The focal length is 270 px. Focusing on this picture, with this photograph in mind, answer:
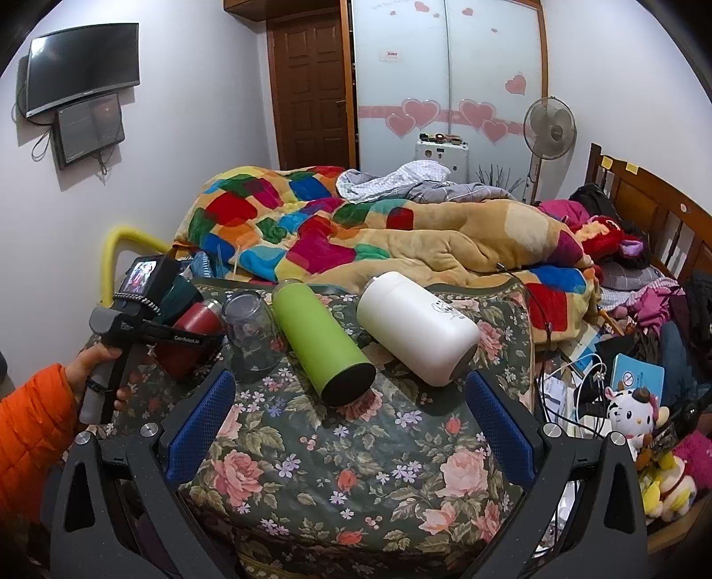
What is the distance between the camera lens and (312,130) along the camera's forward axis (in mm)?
2430

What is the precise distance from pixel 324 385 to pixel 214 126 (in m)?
2.232

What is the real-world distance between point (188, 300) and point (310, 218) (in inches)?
18.90

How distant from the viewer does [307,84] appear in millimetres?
2115

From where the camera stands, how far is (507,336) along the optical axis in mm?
384

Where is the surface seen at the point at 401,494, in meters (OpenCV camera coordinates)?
(0.052, 0.189, 0.207)

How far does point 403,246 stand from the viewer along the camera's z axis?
0.683 meters

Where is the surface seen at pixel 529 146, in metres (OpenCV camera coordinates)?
(1.120, -0.907, 1.231)

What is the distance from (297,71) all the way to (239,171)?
202.1cm

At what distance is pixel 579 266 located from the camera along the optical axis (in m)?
0.547

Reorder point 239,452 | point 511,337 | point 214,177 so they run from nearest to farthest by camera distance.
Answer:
1. point 239,452
2. point 511,337
3. point 214,177

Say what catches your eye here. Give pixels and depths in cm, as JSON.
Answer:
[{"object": "cloth", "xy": [338, 468], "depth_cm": 23.3}, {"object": "colourful blanket", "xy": [356, 232], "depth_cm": 75.2}, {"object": "green bottle", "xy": [325, 338], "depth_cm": 28.8}, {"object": "white flask", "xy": [418, 329], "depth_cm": 26.9}]

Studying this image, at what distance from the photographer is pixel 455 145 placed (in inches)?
59.27

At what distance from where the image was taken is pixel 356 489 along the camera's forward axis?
0.215 meters

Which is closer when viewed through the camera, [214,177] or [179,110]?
[214,177]

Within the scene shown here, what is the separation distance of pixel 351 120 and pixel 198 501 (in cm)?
220.8

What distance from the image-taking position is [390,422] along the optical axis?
268 millimetres

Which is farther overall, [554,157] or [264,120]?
[264,120]
